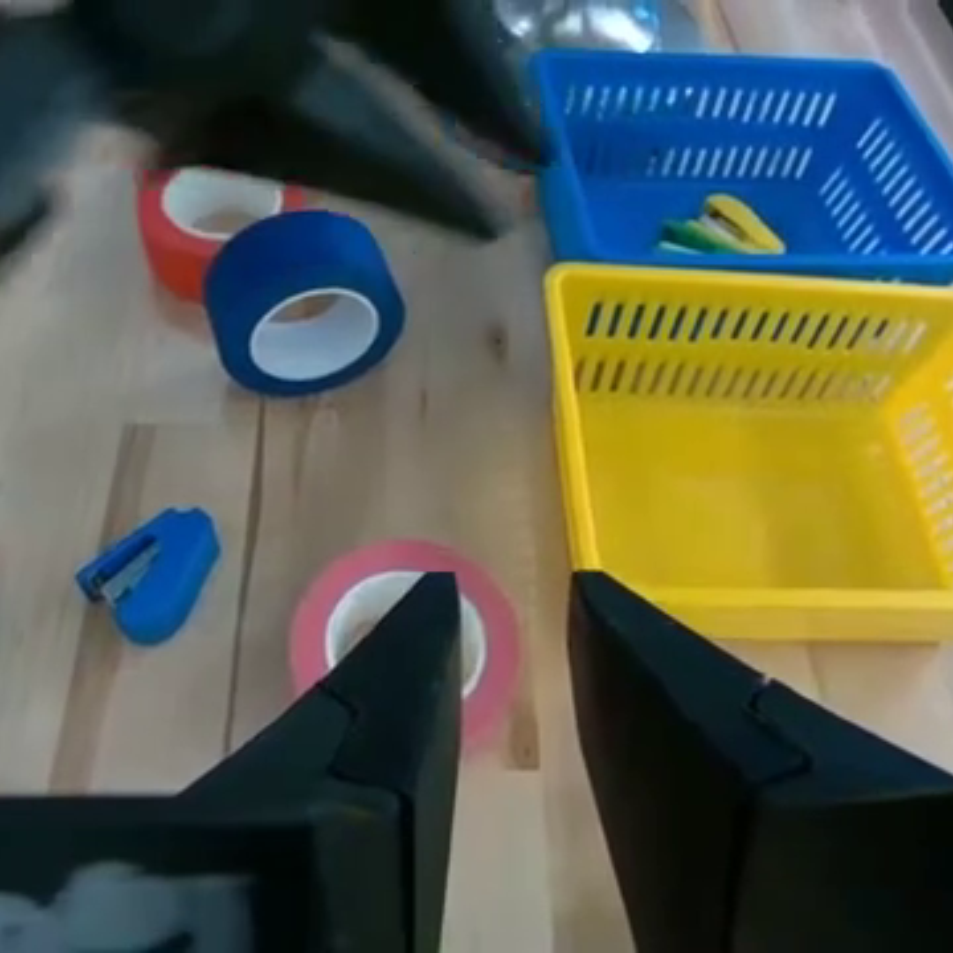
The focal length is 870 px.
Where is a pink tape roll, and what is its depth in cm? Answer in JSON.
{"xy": [369, 578], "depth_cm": 24.0}
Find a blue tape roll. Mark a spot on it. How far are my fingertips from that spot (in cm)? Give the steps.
Where the fingertips would meet: at (534, 622), depth: about 10.9 cm
Blue tape roll: at (305, 252), depth: about 25.5 cm
Forward = object depth - fingertip depth = 25.5 - 10.9 = 14.6 cm
Right of the fingertips: about -5.3 cm
Down from the fingertips: about -8.4 cm
Total distance = sqrt(forward^2 + right^2 + down^2) = sqrt(14.6^2 + (-5.3)^2 + (-8.4)^2) = 17.7 cm
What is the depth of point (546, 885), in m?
0.23
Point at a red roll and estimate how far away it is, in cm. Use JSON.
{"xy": [199, 202], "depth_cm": 31.9}
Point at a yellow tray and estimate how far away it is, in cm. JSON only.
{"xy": [821, 485], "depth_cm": 30.2}
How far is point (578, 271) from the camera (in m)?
0.26
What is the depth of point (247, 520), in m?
0.27
